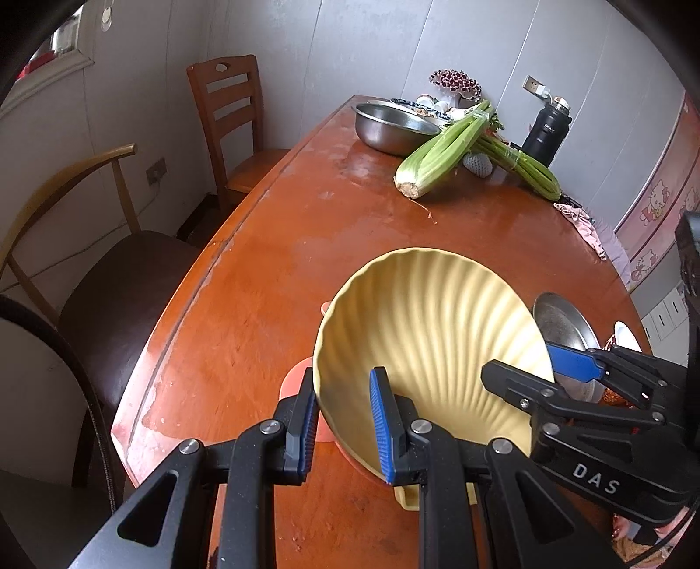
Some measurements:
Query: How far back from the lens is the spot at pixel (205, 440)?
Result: 12.8 cm
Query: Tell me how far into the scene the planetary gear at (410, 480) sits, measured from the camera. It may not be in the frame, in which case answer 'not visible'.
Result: not visible
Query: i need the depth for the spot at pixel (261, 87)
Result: 81.5 cm
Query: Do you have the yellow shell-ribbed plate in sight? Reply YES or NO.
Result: YES
